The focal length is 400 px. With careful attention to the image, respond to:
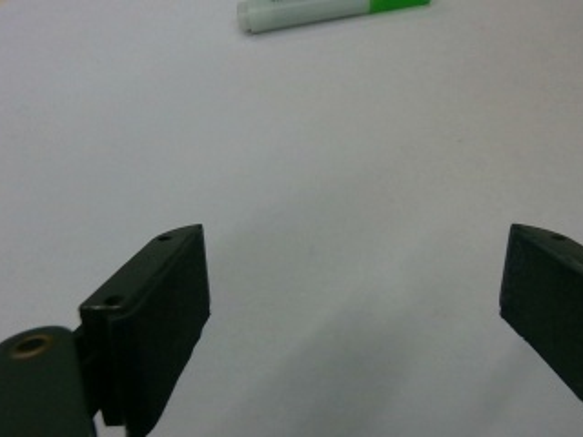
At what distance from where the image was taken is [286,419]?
13.3 centimetres

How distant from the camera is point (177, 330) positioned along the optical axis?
0.083m

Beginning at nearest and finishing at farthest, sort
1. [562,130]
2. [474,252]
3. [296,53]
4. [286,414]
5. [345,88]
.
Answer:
[286,414] < [474,252] < [562,130] < [345,88] < [296,53]

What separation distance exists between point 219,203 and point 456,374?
0.123m

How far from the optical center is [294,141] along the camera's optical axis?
0.204 m

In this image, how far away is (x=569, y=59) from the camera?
20.6cm

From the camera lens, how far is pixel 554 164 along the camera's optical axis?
0.558 feet

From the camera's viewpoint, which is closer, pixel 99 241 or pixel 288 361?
pixel 288 361

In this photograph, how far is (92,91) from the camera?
0.254 meters

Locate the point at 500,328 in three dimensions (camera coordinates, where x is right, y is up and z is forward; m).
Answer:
(0.075, -0.040, 0.136)

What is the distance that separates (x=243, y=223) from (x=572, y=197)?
14.4cm

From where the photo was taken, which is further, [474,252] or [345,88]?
[345,88]

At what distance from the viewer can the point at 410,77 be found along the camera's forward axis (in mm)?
217

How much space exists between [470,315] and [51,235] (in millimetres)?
188

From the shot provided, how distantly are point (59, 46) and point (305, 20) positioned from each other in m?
0.175

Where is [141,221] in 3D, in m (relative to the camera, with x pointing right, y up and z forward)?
(-0.070, -0.001, 0.190)

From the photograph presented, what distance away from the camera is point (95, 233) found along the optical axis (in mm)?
191

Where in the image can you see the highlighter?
[328,11]
